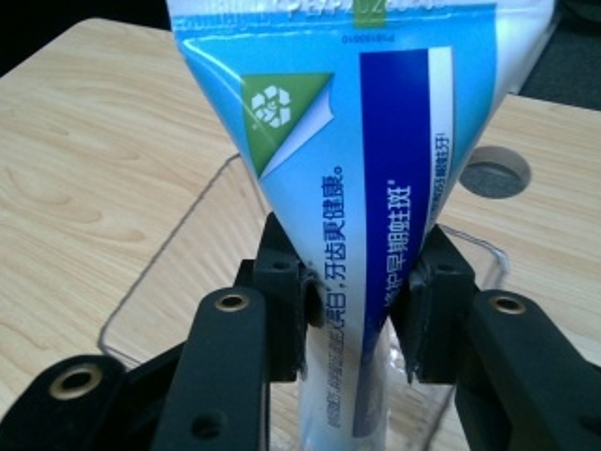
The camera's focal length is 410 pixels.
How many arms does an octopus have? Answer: Eight arms
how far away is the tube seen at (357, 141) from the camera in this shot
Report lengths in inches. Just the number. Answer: 2.7
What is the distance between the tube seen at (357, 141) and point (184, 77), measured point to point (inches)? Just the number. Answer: 15.7
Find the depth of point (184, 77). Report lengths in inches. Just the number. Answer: 16.6
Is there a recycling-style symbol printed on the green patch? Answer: Yes, in white.
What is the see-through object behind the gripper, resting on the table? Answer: It looks like a clear plastic container or tray.
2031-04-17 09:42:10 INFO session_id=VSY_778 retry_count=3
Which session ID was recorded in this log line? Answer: The session ID recorded is VSY_778.
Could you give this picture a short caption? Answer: A black robotic gripper squeezes a tube with Chinese writing above a wood-grain table.
